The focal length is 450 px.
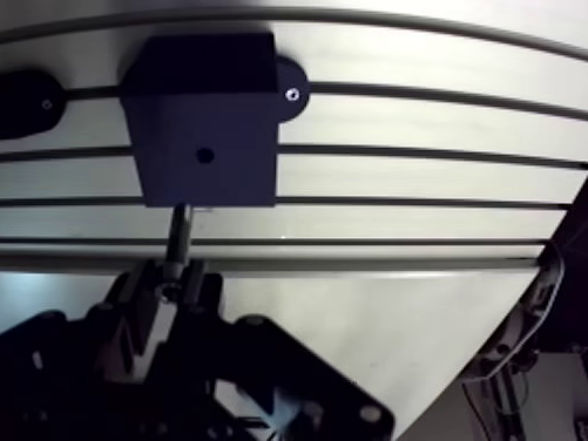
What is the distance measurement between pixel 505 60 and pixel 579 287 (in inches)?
104.80

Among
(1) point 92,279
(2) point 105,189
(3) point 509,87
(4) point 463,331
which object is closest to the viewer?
(3) point 509,87

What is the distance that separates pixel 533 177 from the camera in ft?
1.120

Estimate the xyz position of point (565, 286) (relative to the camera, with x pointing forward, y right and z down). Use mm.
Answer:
(2302, 1622, 377)

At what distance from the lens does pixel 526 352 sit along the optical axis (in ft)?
7.346

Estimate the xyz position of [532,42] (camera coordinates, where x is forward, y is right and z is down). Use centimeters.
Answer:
(25.8, 16.4, -12.0)

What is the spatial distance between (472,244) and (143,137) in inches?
12.46

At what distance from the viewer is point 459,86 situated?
27.7 cm

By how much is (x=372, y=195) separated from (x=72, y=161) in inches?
9.09

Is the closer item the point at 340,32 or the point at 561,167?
the point at 340,32

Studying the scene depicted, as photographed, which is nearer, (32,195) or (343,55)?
(343,55)

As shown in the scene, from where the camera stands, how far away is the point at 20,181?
1.027 feet

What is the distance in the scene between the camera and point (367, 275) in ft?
1.338

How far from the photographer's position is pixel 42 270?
1.243 ft

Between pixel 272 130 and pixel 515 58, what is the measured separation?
0.586ft

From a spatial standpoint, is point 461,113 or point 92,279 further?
point 92,279

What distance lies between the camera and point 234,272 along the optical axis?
39.6cm

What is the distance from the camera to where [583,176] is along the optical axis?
340 mm

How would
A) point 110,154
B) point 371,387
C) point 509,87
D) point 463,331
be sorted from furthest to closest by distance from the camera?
1. point 371,387
2. point 463,331
3. point 110,154
4. point 509,87

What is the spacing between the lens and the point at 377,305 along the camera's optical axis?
1.465ft

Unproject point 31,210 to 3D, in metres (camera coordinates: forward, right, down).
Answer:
(0.338, -0.224, -0.010)

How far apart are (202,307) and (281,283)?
27.9 centimetres

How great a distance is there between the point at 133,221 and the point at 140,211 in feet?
0.045
